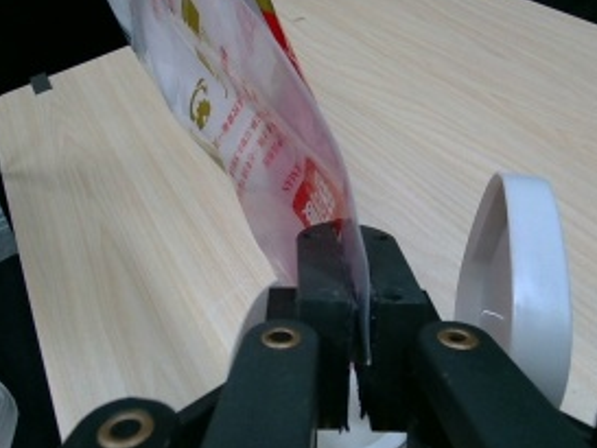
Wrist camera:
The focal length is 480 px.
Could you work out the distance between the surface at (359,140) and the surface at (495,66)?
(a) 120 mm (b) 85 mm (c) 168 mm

c

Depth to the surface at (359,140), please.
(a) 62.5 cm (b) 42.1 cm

b

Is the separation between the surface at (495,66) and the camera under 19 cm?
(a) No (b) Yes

a

